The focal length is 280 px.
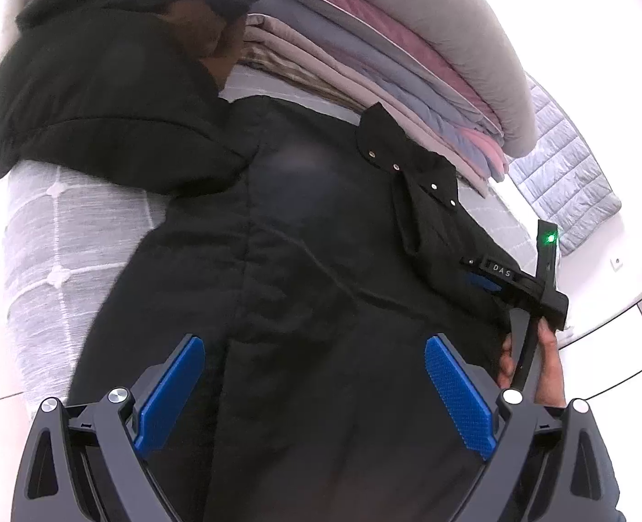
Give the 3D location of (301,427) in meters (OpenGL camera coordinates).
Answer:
(-0.011, -0.102, -0.150)

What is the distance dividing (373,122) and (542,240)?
35.0 centimetres

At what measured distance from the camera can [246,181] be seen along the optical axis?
0.20 meters

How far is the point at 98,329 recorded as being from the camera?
0.11 m

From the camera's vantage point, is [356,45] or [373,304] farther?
[356,45]

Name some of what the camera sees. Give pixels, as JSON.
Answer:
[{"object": "large black padded coat", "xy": [306, 244]}, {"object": "grey mattress", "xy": [50, 244]}]

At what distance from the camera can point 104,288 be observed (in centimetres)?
13.0

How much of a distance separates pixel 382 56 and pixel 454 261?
45.0 centimetres

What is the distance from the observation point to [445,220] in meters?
0.44

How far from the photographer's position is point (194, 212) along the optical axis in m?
0.16

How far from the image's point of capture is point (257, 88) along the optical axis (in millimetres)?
403

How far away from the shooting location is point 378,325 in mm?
234

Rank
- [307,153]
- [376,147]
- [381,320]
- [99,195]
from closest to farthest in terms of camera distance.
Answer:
[99,195] → [381,320] → [307,153] → [376,147]

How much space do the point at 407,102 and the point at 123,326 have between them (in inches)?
26.04

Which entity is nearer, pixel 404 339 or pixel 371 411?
pixel 371 411

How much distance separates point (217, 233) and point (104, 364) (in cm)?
9.9

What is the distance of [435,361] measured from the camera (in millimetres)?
106

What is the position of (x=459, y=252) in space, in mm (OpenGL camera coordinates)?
(216, 12, -403)
